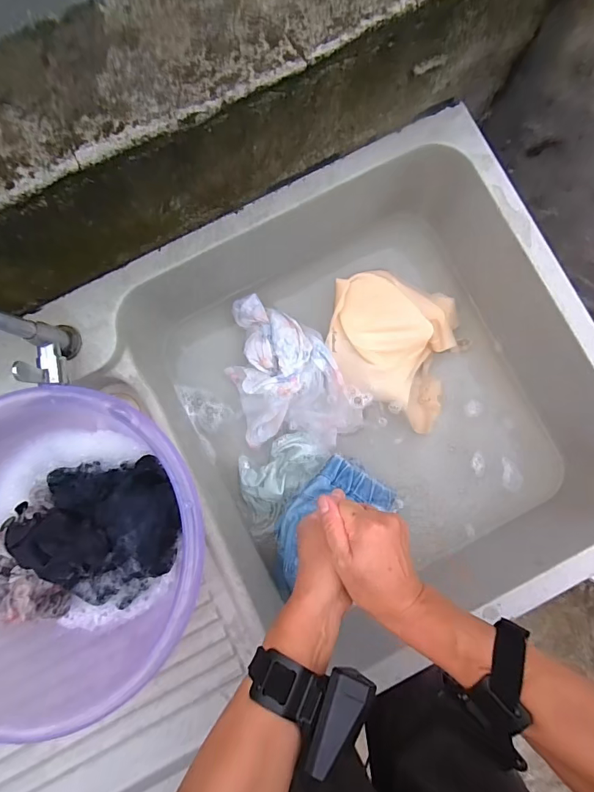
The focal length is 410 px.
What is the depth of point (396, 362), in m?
0.590
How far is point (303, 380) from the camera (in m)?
0.594
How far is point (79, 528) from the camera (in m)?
0.384
